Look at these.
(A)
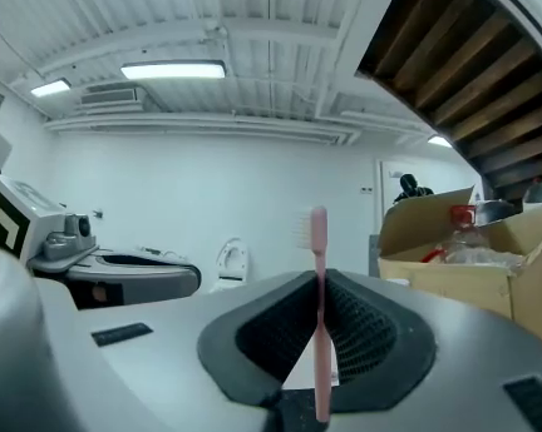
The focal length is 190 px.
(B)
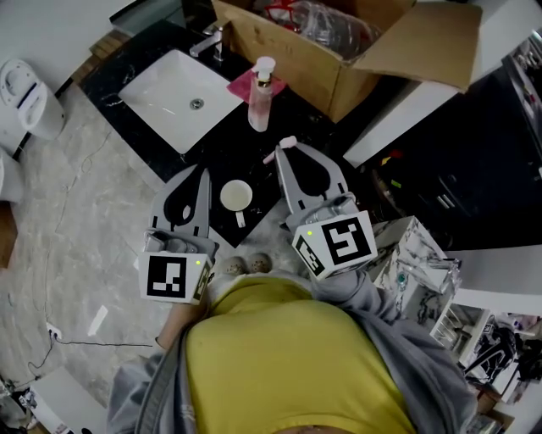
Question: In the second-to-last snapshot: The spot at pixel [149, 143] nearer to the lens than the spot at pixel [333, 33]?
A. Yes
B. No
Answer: B.

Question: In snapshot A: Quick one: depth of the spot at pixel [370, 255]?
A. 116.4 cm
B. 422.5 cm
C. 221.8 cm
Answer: A.

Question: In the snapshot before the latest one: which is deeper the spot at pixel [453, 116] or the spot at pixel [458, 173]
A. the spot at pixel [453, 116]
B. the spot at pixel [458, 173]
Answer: B.

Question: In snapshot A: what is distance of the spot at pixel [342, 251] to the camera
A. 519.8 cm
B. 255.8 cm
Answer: B.

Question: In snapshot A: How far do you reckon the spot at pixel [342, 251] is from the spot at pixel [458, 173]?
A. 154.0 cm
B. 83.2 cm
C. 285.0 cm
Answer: C.

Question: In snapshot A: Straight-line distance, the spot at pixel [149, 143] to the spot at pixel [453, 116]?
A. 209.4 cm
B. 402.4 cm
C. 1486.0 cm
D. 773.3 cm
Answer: B.

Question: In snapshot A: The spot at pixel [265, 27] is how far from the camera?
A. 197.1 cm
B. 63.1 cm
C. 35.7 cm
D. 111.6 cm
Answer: D.

